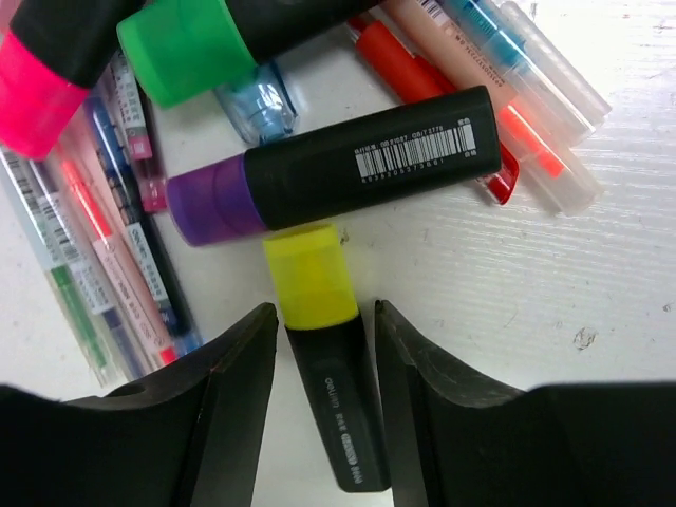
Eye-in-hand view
Where along the depth axis is the point at [342, 68], counting from the camera? 13.2 cm
Is it the point at [115, 346] or the point at [280, 304] that's closer to the camera? The point at [280, 304]
which one is more distant the point at [318, 270] or the point at [217, 329] The point at [217, 329]
How far is the point at [127, 341] from me, looking through this camera? 16.7 cm
How far is the point at [536, 27] from where the picture was taken? 12.0 cm
I'd like to know the distance between the point at [342, 68] and the point at [115, 346]. 13.9 cm
